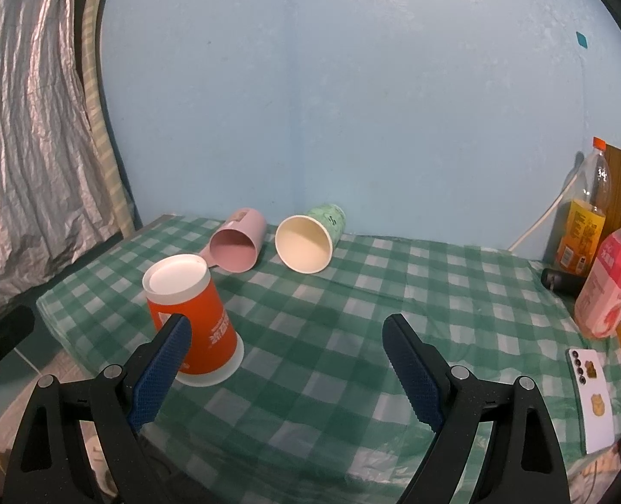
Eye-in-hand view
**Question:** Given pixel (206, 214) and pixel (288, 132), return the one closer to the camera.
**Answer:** pixel (288, 132)

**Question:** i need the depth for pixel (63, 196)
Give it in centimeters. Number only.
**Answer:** 44.4

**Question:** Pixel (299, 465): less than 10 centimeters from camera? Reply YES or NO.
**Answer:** NO

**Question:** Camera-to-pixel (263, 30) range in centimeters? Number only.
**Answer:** 34.7

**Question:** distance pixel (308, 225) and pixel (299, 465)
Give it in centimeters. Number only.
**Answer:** 31.1

